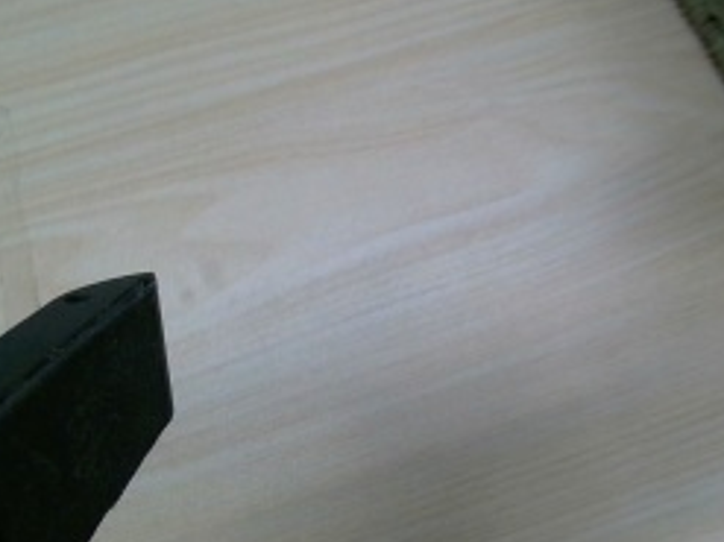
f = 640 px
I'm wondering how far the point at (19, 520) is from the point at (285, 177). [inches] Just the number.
5.3

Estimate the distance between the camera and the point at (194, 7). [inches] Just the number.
8.6

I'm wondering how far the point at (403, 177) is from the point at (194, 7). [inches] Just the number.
3.8

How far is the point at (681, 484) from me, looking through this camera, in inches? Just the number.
5.5

